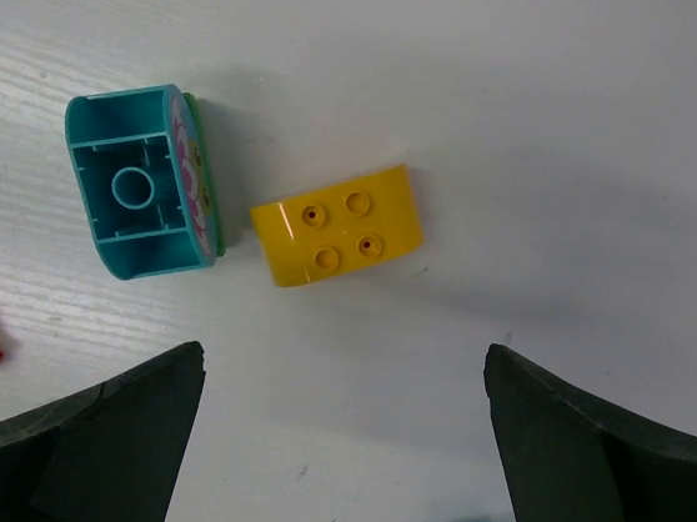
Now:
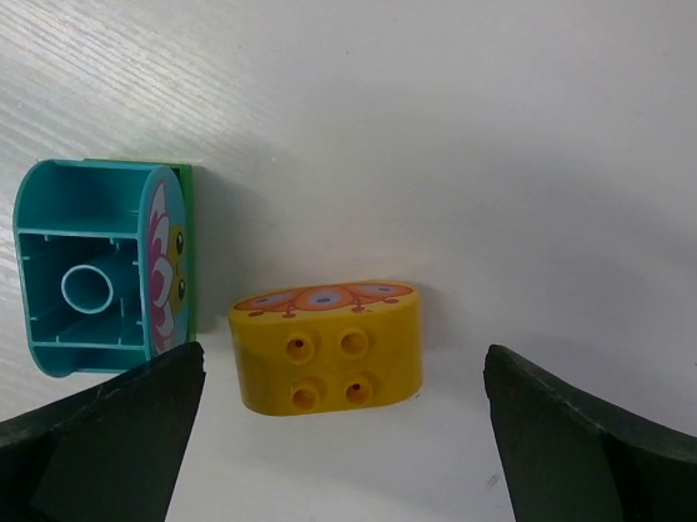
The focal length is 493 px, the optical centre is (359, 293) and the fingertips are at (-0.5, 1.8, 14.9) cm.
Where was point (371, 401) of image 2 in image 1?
[382, 254]
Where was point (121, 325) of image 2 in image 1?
[164, 221]
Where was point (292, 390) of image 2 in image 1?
[314, 252]
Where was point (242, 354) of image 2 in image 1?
[267, 235]
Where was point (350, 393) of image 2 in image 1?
[363, 250]
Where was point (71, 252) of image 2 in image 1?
[114, 165]
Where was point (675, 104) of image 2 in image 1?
out of view
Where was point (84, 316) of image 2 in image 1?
[134, 213]
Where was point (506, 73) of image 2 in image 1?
out of view
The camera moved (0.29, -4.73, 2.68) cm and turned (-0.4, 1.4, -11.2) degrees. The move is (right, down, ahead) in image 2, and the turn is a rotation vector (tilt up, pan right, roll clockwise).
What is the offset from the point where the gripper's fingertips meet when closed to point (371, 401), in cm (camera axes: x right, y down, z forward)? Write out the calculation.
Same point in image 1: (382, 254)
Lens distortion: small
Corrected for the turn = (382, 254) rotated by (0.4, -1.4, 11.2) degrees = (377, 255)
Shift in y = 255 - 401 = -146 px
Pixels from centre = 255 - 293 = -38 px
Depth = (focal length · move down - pixels from centre · move ahead) / shift = (493 · (-4.73) - (-38) · 2.68) / (-146) = (-2331.89 - (-101.84)) / (-146) = -2230.05 / (-146) = 15.3 cm
Right of the camera = (x - centre x) · depth / focal length = (371 - 359) · 15.3 / 493 = 0.4 cm
Down from the camera = (y - centre y) · depth / focal length = (401 - 293) · 15.3 / 493 = 3.4 cm
From the fingertips = (right, down, depth) - fingertips = (0.4, 3.4, 15.3) - (-0.5, 1.8, 14.9) = (0.9, 1.6, 0.4) cm
Is that point where the fingertips would close? maybe
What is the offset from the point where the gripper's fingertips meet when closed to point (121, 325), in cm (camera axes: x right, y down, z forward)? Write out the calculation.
Same point in image 1: (164, 221)
Lens distortion: small
Corrected for the turn = (164, 221) rotated by (0.4, -1.4, 11.2) degrees = (168, 179)
Shift in y = 179 - 325 = -146 px
Pixels from centre = 179 - 293 = -114 px
Depth = (focal length · move down - pixels from centre · move ahead) / shift = (493 · (-4.73) - (-114) · 2.68) / (-146) = (-2331.89 - (-305.52)) / (-146) = -2026.37 / (-146) = 13.9 cm
Right of the camera = (x - centre x) · depth / focal length = (121 - 359) · 13.9 / 493 = -6.7 cm
Down from the camera = (y - centre y) · depth / focal length = (325 - 293) · 13.9 / 493 = 0.9 cm
From the fingertips = (right, down, depth) - fingertips = (-6.7, 0.9, 13.9) - (-0.5, 1.8, 14.9) = (-6.2, -0.9, -1.0) cm
Is that point where the fingertips would close? no
